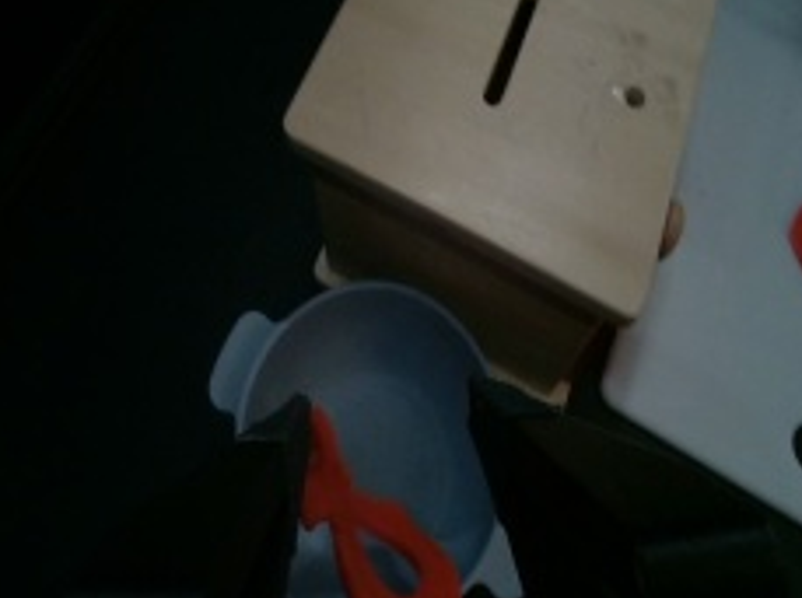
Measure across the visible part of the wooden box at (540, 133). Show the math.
True size ≈ 13.7 cm
Edge pixels: (329, 29), (667, 197)
Size in the image = √((667 - 329)² + (197 - 29)²) = 377 px
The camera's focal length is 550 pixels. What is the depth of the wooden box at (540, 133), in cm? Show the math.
Depth = focal length · true size / size in the image = 550 · 13.7 / 377 = 20.0 cm
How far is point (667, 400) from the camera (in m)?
0.308
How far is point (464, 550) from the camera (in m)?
0.254
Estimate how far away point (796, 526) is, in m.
0.291
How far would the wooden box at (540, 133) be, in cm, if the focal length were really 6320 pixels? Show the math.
Depth = focal length · true size / size in the image = 6320 · 13.7 / 377 = 229.7 cm
